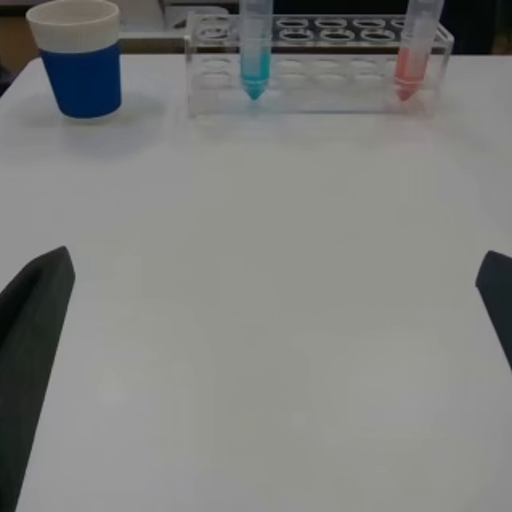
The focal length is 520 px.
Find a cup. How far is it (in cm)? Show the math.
Pixel: (74, 24)
Edge pixels: (41, 60), (118, 59)
Apparent span = sqrt((118 - 41)^2 + (60 - 59)^2) = 77 px
Actual span: about 6.5 cm
Distance from the camera = focal length * actual span / apparent span = 520 * 6.5 / 77 = 43.9 cm
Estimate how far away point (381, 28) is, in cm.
49.7
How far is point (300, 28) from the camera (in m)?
0.499
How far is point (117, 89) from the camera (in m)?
0.479
